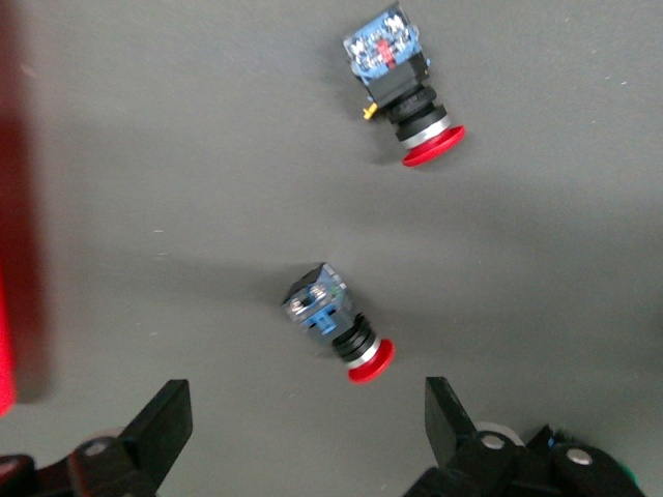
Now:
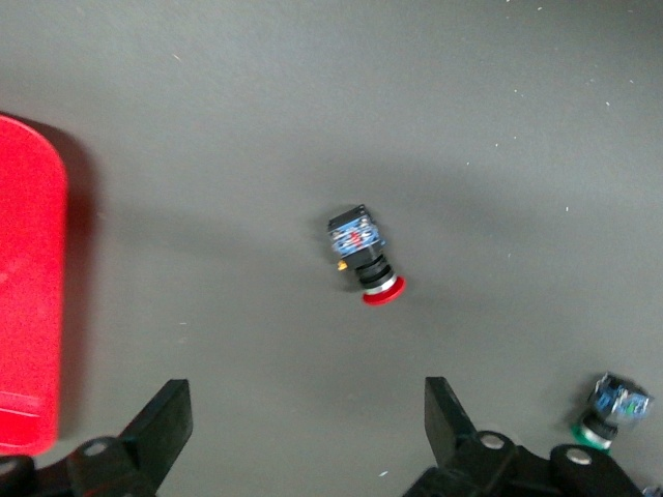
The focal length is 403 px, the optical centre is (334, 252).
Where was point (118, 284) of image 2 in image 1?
[67, 176]
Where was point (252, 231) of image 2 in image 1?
[237, 75]
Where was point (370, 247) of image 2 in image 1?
[407, 65]
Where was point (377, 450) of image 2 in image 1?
hidden
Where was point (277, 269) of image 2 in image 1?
[277, 135]
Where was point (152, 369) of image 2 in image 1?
[127, 299]
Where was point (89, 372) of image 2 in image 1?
[49, 308]
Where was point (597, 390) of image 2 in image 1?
out of view
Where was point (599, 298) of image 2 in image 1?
out of view
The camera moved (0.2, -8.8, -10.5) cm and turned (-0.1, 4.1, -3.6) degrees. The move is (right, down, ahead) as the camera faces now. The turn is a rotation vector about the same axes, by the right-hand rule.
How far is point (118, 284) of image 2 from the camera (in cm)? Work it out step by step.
Same point in image 1: (67, 176)
Lens distortion: small
Without the rotation = (67, 176) rotated by (0.1, -4.1, 3.6) degrees = (29, 153)
Shift in y = 153 - 284 = -131 px
Pixels from centre = 153 - 252 = -99 px
Depth = (focal length * move down - pixels from centre * move ahead) / shift = (403 * (-8.8) - (-99) * (-10.5)) / (-131) = (-3546.4 - 1039.5) / (-131) = -4585.9 / (-131) = 35.0 cm
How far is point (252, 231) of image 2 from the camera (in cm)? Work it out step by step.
Same point in image 1: (237, 75)
Lens distortion: small
Without the rotation = (237, 75) rotated by (0.1, -4.1, 3.6) degrees = (218, 64)
Shift in y = 64 - 231 = -167 px
Pixels from centre = 64 - 252 = -188 px
Depth = (focal length * move down - pixels from centre * move ahead) / shift = (403 * (-8.8) - (-188) * (-10.5)) / (-167) = (-3546.4 - 1974) / (-167) = -5520.4 / (-167) = 33.1 cm
